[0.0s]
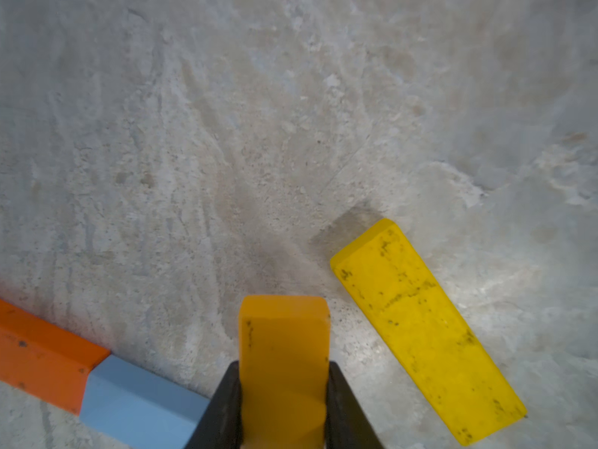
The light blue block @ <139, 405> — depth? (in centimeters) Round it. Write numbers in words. Eleven centimetres
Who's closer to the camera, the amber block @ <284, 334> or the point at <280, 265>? The amber block @ <284, 334>
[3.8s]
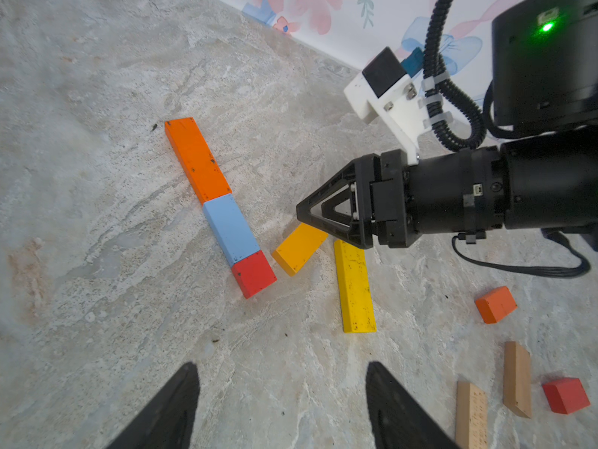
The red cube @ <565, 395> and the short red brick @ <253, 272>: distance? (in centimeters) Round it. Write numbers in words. Forty-two centimetres
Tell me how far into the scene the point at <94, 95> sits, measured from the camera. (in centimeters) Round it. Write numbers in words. Twenty-three centimetres
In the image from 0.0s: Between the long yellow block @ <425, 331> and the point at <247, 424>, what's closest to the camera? The point at <247, 424>
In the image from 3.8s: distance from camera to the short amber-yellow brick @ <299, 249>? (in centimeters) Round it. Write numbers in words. Twenty-five centimetres
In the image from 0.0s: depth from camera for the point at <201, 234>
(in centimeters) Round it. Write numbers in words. Twelve centimetres
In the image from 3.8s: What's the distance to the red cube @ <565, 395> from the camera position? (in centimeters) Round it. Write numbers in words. Thirty-three centimetres
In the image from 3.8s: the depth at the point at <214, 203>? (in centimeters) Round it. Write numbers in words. Twenty-three centimetres
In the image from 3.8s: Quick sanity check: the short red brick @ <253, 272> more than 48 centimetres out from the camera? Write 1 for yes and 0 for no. 0
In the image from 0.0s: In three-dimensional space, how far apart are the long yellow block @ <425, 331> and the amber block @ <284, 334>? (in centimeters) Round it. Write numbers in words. Six centimetres
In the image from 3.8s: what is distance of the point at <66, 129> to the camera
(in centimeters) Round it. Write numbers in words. Twenty-one centimetres
